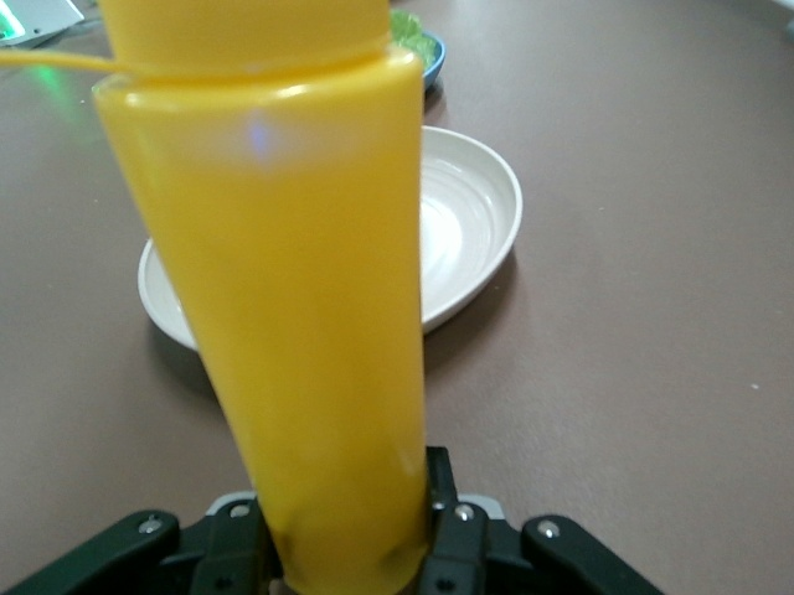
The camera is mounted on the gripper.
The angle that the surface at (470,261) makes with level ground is 23 degrees.
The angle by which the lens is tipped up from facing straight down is 47 degrees.
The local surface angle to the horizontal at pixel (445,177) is 18 degrees.
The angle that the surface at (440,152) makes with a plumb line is 52 degrees.
